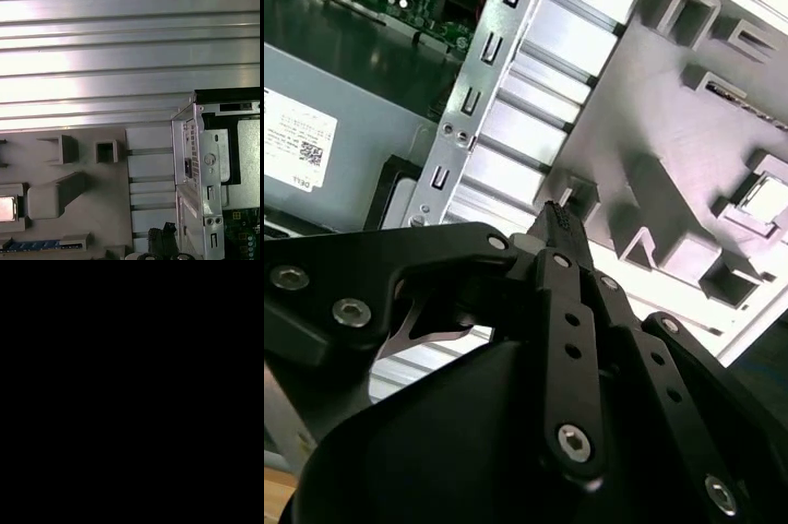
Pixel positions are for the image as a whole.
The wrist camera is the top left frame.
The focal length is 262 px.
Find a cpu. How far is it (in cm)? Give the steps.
Position in the image: (3, 209)
Edge pixels: (3, 197), (4, 221)
Apparent size = √((4 − 3)² + (221 − 197)²) = 24 px
Physical size ≈ 3.3 cm
Distance from the camera = focal length × physical size / apparent size = 262 × 3.3 / 24 = 36.0 cm
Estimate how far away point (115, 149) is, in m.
0.335
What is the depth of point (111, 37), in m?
0.386
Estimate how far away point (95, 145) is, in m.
0.334
